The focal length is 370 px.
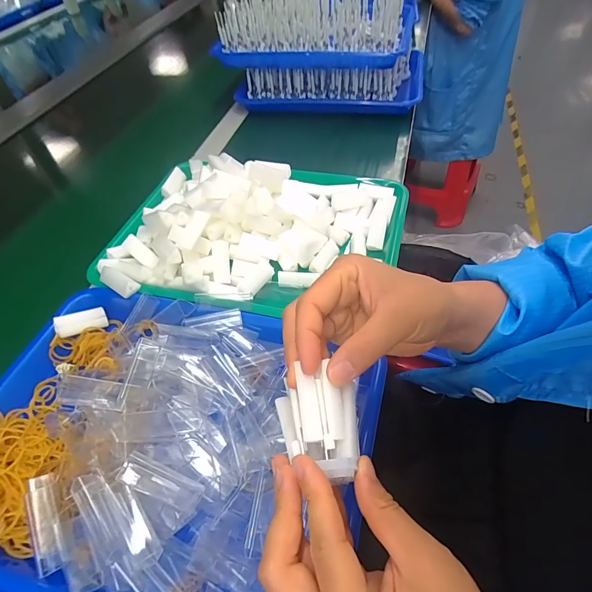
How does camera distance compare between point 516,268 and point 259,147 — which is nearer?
point 516,268

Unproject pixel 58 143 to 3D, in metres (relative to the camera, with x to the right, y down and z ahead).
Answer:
(-1.230, -0.784, 2.008)

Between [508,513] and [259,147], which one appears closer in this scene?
[508,513]

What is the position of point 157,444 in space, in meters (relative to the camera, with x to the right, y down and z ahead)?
(-0.108, 0.118, 0.287)

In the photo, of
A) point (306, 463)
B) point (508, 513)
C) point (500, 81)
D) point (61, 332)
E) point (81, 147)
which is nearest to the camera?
point (306, 463)

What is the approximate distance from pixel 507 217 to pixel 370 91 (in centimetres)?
124.4

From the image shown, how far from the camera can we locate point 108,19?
163.8cm

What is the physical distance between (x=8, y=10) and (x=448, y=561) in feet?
6.368

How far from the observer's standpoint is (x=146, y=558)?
232 millimetres

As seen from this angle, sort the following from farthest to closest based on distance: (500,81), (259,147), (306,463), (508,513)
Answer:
(500,81) → (259,147) → (508,513) → (306,463)

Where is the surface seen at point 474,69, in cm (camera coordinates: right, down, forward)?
(55.5, -69.7, 118.3)

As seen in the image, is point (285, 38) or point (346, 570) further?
point (285, 38)

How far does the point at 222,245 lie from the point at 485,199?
1575 mm

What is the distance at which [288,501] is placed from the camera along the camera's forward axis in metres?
0.179

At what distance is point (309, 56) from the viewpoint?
637 mm

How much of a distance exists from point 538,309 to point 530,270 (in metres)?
0.034

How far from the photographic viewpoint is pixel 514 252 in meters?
1.020

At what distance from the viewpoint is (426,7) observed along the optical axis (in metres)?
1.110

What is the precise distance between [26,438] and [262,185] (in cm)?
35.6

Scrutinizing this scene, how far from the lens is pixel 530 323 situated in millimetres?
261

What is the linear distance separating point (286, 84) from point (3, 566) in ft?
2.493

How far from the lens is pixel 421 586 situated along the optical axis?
0.157 m

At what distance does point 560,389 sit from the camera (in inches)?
8.88
